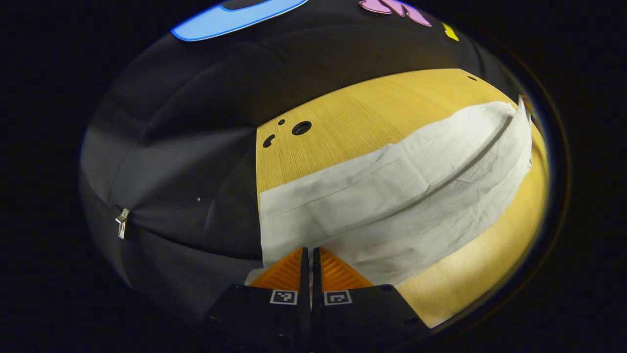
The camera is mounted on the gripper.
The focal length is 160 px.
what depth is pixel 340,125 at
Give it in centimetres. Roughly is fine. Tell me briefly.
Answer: That's 34 cm.
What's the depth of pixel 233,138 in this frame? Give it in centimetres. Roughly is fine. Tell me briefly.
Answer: Its depth is about 45 cm.
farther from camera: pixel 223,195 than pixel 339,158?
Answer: yes
